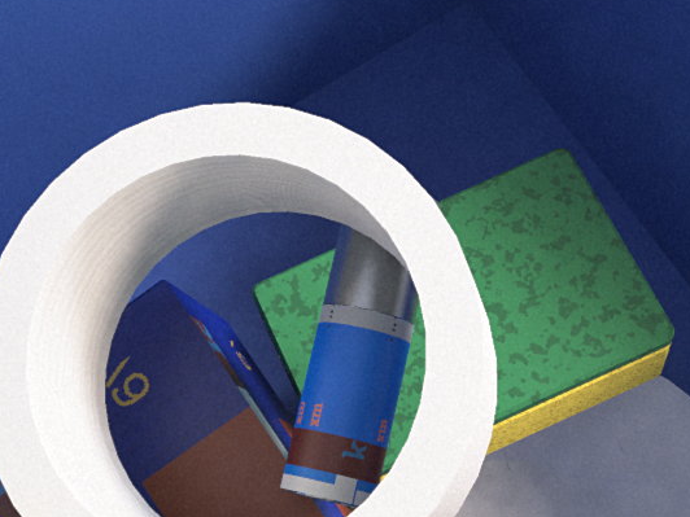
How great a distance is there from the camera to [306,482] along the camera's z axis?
0.308 m

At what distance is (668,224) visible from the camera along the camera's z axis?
0.450 meters

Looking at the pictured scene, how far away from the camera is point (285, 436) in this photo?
1.177 feet

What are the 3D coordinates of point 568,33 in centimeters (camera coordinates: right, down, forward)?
(6.7, -6.7, 43.8)

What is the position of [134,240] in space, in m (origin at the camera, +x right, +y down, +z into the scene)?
(-0.044, -0.004, 0.302)

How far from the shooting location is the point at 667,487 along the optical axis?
428 mm

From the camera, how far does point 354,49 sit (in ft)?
1.508

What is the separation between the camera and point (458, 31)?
0.482 metres

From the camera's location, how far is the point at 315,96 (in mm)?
470

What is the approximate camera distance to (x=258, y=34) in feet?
1.322

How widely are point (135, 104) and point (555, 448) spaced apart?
0.160 m

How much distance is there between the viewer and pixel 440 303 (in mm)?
262

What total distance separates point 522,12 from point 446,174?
56mm

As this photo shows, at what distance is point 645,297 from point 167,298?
119 mm

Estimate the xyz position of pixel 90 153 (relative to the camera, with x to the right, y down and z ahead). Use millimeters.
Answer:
(-49, -20, 278)
